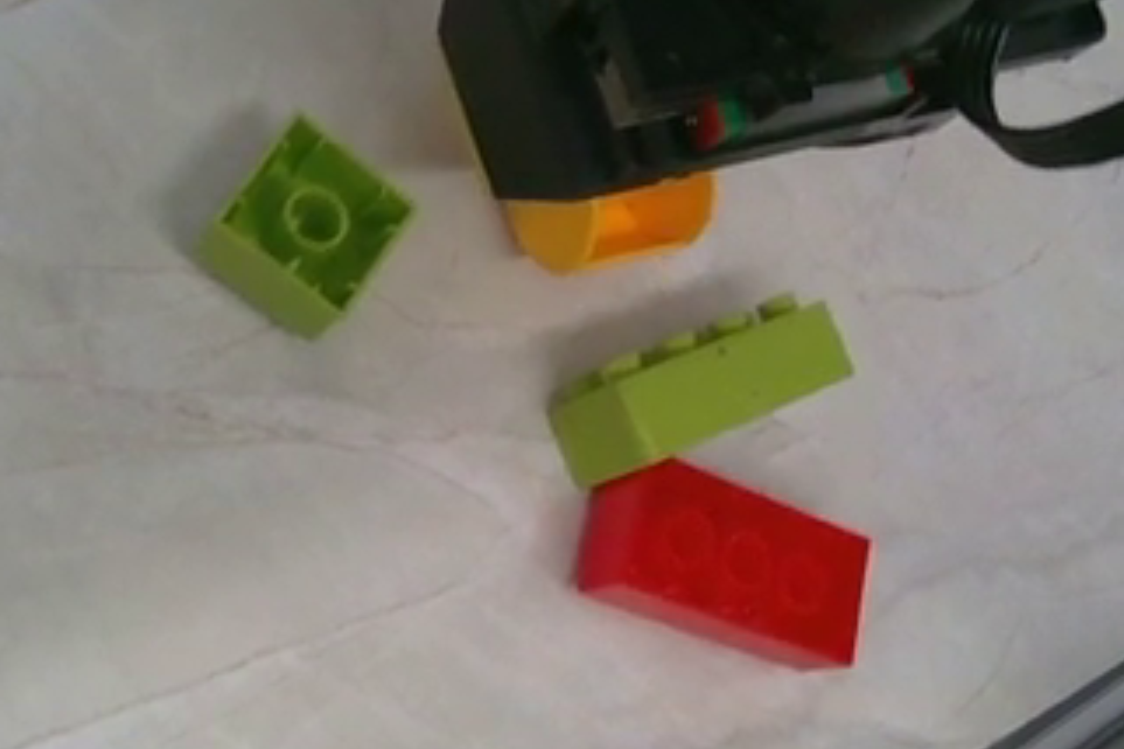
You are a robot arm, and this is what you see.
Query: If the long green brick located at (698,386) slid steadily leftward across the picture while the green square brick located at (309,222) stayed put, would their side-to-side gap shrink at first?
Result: yes
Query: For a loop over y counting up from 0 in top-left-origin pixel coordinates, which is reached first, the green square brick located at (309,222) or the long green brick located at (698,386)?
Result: the green square brick
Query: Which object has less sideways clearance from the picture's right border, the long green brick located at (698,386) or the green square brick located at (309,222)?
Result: the long green brick
